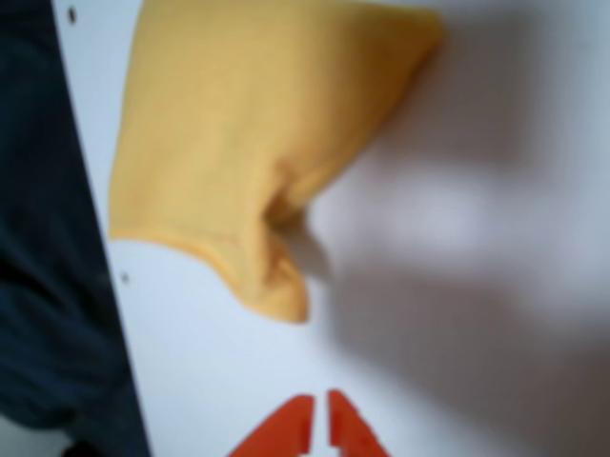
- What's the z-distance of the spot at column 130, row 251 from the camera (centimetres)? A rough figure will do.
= 21
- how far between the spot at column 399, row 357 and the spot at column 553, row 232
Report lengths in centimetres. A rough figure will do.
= 6
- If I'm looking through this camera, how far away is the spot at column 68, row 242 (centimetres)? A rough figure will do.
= 34
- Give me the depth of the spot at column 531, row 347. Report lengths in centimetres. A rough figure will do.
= 9
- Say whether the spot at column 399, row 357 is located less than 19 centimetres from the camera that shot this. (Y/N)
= Y
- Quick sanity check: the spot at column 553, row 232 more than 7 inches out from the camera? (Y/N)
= N
